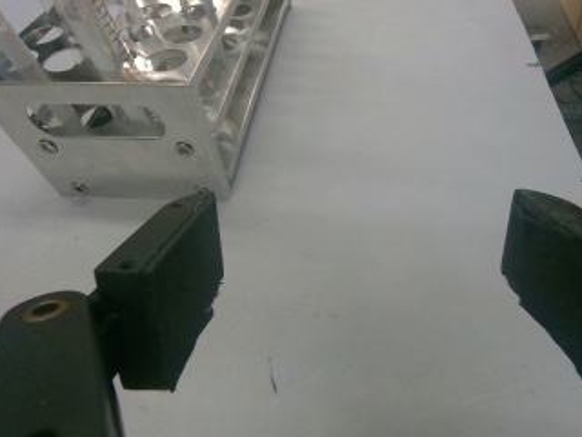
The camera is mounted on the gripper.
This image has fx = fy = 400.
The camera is 6.4 in above the work surface.
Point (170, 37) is 2.9 in above the work surface.
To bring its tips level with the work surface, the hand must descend 2.8 in.
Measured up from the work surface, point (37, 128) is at 1.9 in.
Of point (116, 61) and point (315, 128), point (315, 128) is lower.
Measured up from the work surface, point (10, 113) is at 2.3 in.
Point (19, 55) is 3.1 in above the work surface.
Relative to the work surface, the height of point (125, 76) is 2.9 in.
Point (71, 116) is 2.1 in above the work surface.
